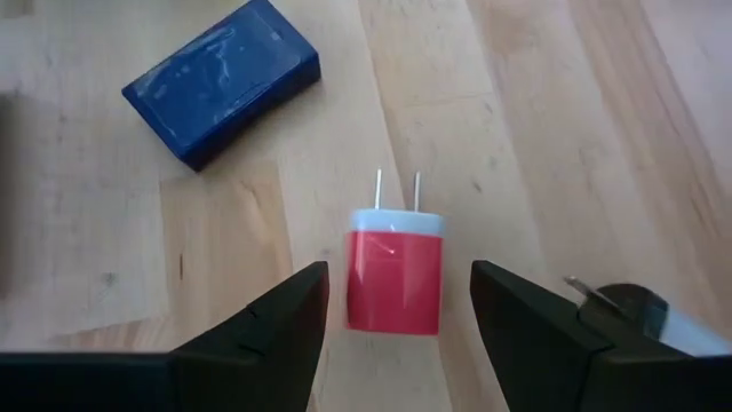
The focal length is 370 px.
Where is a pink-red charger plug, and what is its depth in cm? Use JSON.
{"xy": [395, 275], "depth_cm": 10.0}
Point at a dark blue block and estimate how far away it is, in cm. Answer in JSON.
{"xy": [223, 80], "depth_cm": 12.6}
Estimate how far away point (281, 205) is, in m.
0.134
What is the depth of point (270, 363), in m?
0.061
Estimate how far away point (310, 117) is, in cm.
14.2
